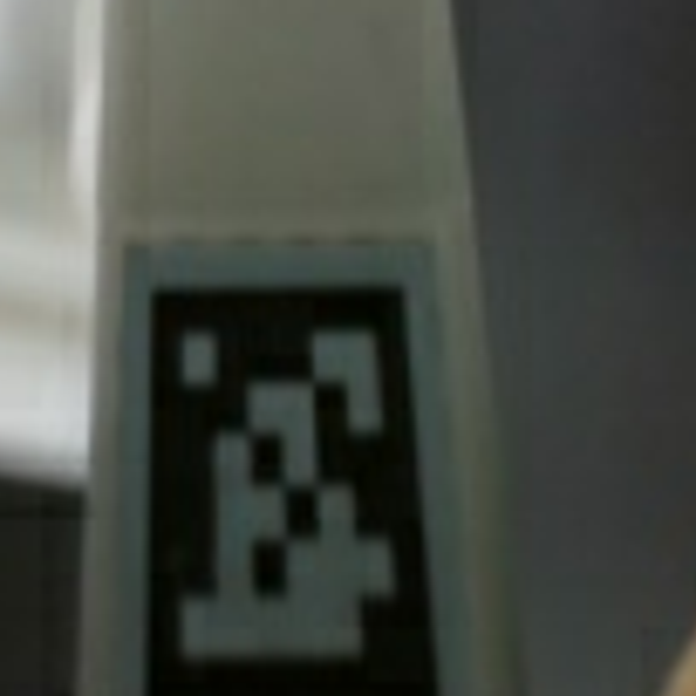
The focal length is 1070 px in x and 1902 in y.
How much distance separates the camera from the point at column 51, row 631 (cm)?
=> 29.1cm
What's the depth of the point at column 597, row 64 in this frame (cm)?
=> 24.5cm
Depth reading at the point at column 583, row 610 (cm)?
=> 32.1cm
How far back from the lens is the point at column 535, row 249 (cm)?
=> 26.4cm
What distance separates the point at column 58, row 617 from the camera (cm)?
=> 28.9cm
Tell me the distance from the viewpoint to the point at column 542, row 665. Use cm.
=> 32.9cm
